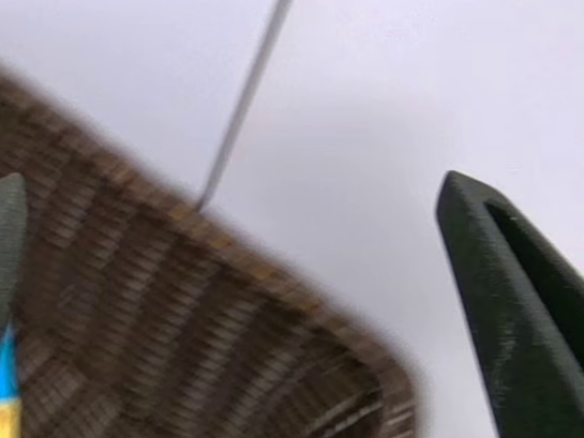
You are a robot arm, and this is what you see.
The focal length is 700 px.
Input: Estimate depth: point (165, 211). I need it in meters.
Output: 0.279 meters
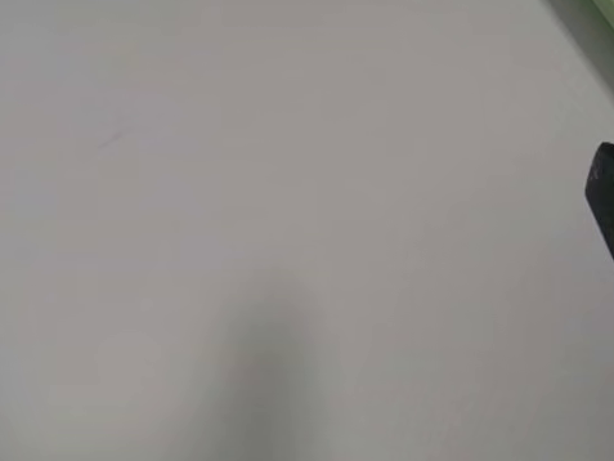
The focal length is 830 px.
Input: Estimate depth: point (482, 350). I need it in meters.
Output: 0.221 meters
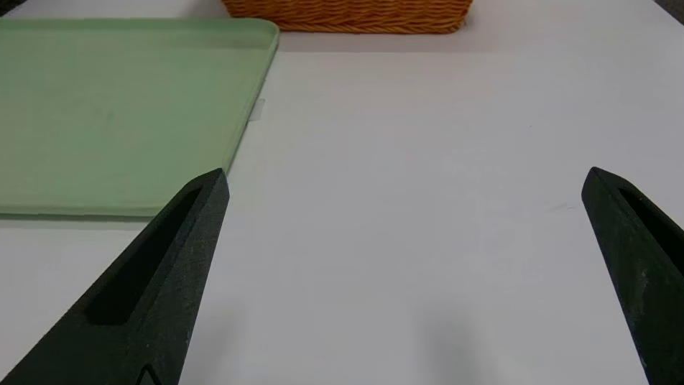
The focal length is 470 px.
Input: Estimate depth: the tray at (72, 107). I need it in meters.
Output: 0.364 meters
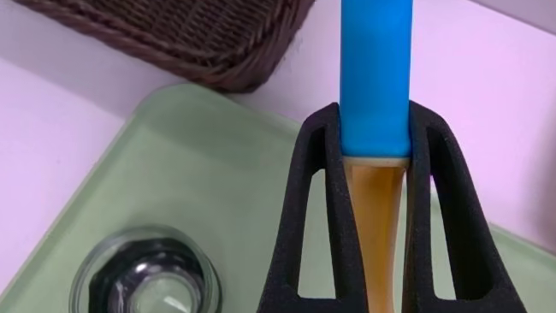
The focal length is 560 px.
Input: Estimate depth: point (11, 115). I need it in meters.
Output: 0.406 meters
